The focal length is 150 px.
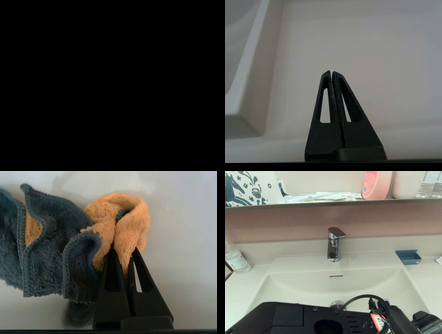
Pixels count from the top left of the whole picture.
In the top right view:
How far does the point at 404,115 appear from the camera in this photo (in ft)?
0.680

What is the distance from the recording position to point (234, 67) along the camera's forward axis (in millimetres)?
279

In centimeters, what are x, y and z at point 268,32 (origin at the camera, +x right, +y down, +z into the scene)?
(-11.2, -8.5, 24.6)

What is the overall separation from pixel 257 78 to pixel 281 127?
75 millimetres

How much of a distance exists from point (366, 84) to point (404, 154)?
4.16 inches

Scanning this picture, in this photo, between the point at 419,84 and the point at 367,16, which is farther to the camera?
the point at 367,16

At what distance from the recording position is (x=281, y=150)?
0.180 metres

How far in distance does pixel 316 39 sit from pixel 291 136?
0.622ft

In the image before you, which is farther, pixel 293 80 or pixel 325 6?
pixel 325 6

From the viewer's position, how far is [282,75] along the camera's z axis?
247mm

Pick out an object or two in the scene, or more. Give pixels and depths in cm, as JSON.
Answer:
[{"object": "counter", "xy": [369, 56], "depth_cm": 27.0}]

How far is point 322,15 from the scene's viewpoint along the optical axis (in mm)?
344

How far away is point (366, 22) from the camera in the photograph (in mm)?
328

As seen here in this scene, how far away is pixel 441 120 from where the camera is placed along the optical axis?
0.203 meters

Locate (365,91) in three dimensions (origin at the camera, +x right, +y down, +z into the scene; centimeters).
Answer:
(4.8, 1.5, 23.0)

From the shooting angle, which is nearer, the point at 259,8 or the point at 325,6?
the point at 259,8

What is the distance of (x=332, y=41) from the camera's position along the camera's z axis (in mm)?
293

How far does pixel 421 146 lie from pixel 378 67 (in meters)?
0.130
